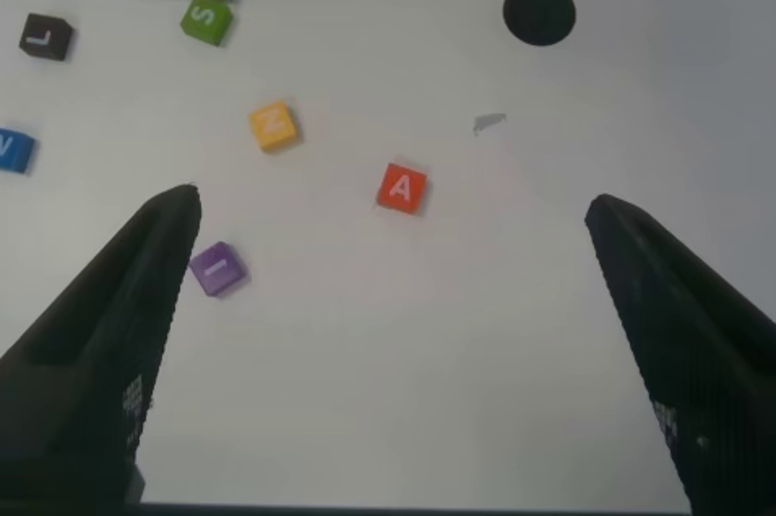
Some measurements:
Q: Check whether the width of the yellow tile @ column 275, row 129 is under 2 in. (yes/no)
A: yes
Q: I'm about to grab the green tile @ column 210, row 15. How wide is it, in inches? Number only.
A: 1.3
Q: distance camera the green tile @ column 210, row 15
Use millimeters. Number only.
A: 407
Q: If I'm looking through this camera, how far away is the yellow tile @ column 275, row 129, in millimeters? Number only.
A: 394
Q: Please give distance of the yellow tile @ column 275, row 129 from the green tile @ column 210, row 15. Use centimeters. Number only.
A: 10.6
